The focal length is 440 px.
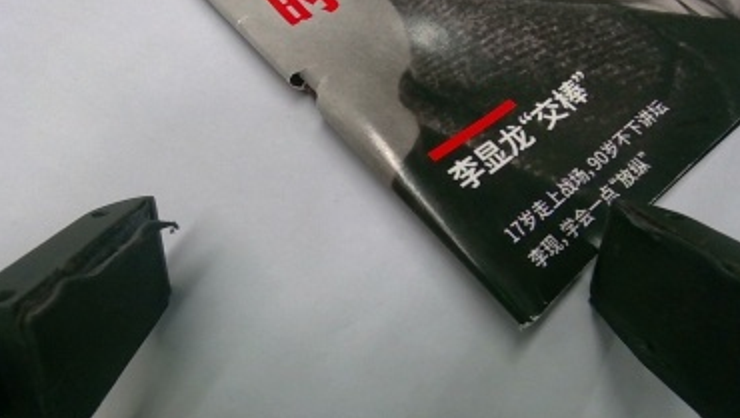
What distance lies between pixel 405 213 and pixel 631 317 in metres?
0.060

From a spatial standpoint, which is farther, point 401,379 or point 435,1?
point 435,1

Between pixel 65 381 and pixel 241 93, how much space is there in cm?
10.1

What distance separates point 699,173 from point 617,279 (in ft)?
0.224

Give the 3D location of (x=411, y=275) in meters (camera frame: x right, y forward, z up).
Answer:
(0.011, 0.118, -0.018)

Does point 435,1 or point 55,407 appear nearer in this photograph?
point 55,407

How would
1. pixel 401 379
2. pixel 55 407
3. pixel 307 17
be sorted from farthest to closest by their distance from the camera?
pixel 307 17
pixel 401 379
pixel 55 407

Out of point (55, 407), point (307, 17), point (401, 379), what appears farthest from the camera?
point (307, 17)

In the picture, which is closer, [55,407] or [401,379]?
[55,407]

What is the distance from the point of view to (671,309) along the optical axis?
0.250 feet

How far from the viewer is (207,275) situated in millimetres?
116

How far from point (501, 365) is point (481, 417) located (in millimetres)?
14

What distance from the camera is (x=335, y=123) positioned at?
0.130m

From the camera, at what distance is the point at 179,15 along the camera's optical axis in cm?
15.2

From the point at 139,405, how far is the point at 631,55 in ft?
0.572

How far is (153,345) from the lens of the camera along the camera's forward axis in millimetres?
107

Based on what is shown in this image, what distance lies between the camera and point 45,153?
129mm

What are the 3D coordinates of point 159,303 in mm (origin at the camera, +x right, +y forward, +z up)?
(-46, 91, -20)

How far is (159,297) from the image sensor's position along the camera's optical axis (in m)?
0.088

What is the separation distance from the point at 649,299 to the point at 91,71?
0.554 ft

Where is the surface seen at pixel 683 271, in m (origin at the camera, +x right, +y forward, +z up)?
(0.052, 0.074, -0.010)

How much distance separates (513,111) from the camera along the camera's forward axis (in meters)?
0.130

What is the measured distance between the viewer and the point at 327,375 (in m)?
0.107
